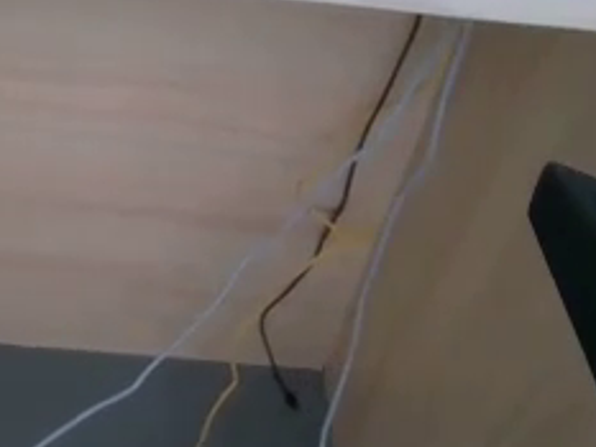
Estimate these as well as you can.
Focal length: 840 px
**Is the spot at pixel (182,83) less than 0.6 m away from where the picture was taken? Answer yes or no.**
no

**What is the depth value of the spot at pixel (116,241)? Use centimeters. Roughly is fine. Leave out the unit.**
115

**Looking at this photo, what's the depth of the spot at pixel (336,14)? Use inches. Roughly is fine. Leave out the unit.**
36

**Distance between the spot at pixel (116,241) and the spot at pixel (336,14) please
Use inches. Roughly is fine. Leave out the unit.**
17

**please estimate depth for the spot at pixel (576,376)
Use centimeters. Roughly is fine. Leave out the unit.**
67

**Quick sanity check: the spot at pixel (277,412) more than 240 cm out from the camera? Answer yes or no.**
no

